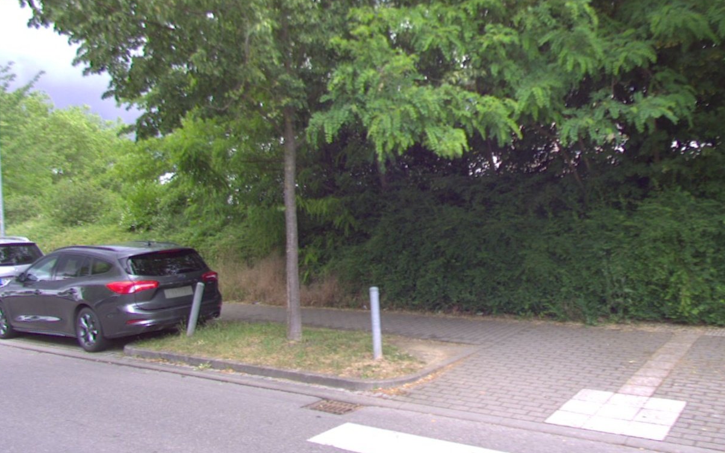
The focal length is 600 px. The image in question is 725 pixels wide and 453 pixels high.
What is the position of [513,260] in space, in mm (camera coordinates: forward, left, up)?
(9253, -2387, -514)

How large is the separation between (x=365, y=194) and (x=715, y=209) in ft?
20.4

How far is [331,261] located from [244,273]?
2.09m

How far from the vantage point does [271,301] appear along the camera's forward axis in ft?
39.6

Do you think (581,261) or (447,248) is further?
(447,248)

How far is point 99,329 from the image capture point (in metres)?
8.73

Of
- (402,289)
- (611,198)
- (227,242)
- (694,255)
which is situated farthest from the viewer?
(227,242)

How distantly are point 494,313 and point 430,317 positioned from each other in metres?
1.00

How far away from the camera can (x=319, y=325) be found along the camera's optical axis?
30.0 ft

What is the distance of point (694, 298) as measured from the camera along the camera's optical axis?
7324 mm

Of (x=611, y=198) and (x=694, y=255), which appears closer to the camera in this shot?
(x=694, y=255)

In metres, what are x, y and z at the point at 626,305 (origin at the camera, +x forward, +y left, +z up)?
(8.01, -3.69, -1.08)

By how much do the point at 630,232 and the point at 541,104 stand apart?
272 cm

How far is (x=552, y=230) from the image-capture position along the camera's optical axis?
8.86 metres

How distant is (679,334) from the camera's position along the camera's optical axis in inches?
274

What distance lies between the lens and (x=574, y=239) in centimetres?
861

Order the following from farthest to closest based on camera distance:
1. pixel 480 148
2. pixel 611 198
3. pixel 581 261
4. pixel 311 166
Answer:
pixel 311 166 > pixel 480 148 > pixel 611 198 > pixel 581 261

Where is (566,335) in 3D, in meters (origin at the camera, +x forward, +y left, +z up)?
(7.28, -2.57, -1.33)

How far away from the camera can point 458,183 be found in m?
11.0

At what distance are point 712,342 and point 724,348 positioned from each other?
382 mm

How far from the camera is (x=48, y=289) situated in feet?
31.1

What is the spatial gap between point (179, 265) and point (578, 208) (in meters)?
6.09

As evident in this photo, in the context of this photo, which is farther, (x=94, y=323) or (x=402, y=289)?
(x=402, y=289)
